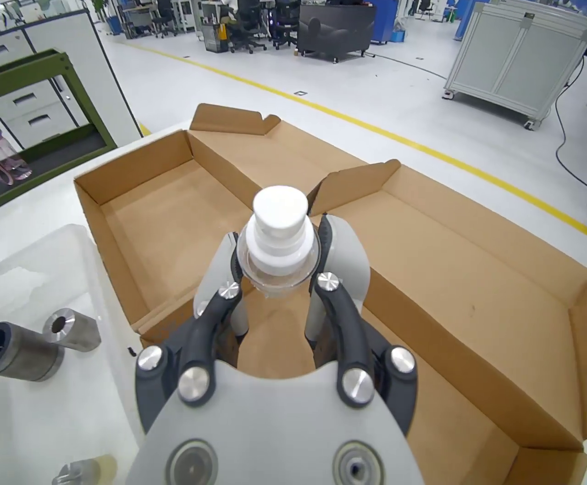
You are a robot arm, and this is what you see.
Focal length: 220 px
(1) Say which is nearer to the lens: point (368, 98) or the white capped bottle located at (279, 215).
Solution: It looks like the white capped bottle located at (279, 215) is nearer.
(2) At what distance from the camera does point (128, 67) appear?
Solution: It's 333.3 centimetres away.
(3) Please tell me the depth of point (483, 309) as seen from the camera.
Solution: Point (483, 309) sits about 21.5 centimetres away.
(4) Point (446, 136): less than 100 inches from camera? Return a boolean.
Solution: True
